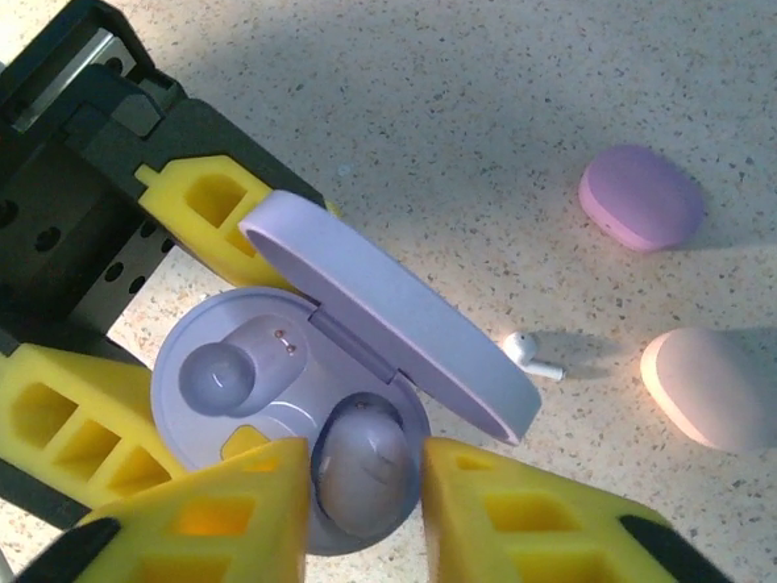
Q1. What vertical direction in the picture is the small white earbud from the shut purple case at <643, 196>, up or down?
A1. down

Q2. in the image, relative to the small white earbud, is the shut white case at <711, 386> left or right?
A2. right

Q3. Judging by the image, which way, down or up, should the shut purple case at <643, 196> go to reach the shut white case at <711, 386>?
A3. down

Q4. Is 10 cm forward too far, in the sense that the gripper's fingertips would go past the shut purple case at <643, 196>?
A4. no

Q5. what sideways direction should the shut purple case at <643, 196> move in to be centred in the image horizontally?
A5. left

